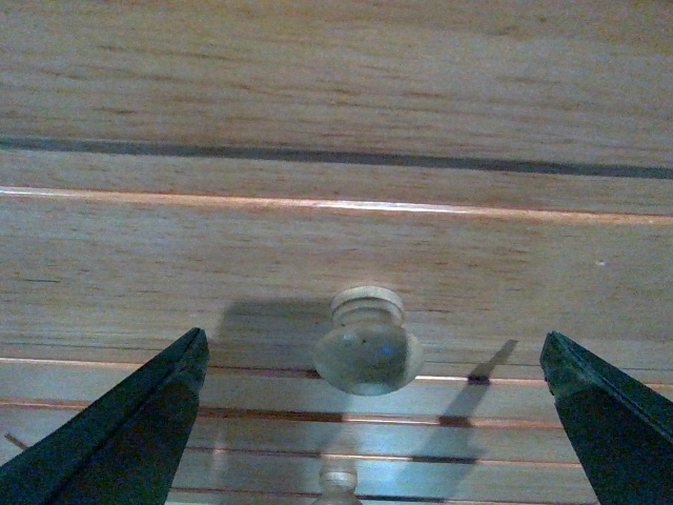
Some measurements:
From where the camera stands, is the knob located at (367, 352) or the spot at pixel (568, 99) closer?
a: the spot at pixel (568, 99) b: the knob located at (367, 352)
a
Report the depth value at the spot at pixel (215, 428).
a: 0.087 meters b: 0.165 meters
b
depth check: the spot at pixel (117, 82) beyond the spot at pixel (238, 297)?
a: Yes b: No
b
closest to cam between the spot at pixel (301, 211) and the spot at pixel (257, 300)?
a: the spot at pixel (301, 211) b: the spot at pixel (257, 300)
a
